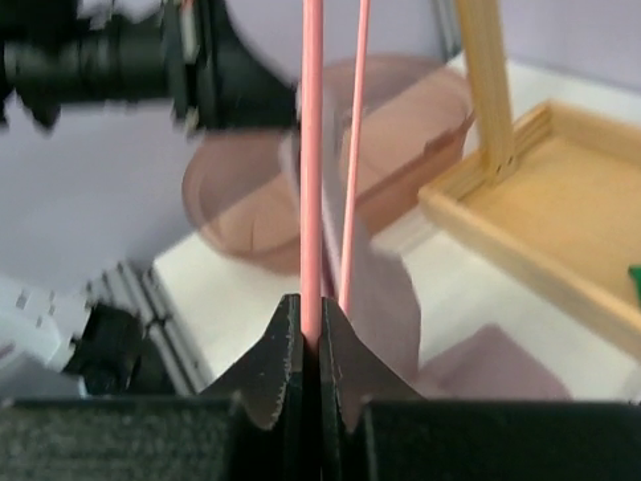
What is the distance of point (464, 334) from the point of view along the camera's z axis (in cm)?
56.0

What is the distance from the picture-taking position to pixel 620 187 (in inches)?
24.38

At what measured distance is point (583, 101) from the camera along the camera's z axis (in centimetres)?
76.6

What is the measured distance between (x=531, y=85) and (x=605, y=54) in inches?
4.63

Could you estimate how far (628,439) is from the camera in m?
0.032

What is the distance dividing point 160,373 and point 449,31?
0.790 meters

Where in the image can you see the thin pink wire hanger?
(311, 117)

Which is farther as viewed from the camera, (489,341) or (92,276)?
(92,276)

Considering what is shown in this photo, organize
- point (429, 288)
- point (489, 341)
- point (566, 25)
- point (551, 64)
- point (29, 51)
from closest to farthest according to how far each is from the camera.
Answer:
point (29, 51)
point (489, 341)
point (429, 288)
point (566, 25)
point (551, 64)

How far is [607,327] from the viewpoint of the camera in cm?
48.8

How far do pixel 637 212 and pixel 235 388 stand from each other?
2.062 ft

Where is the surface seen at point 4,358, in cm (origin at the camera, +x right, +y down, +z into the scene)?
(-50.0, 18.7, 80.9)

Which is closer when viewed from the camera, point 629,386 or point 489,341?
point 629,386

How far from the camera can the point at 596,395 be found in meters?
0.468

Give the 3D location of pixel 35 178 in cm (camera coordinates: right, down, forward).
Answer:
(-41.8, -9.1, 75.2)

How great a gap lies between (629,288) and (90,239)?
758 millimetres

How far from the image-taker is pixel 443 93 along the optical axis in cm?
76.8

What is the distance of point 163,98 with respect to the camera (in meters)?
0.347
